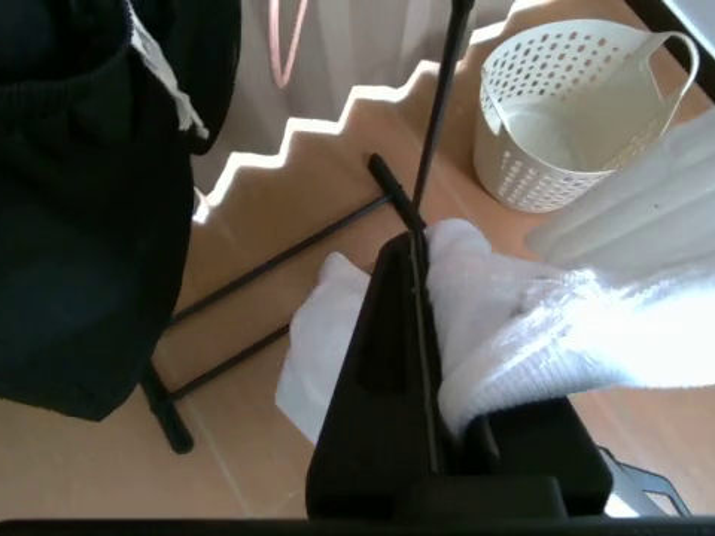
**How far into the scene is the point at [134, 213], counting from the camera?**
459 mm.

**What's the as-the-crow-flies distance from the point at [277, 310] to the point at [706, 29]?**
1424 mm.

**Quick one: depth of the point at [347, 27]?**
1141 mm.

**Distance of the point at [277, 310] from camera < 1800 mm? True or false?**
True.

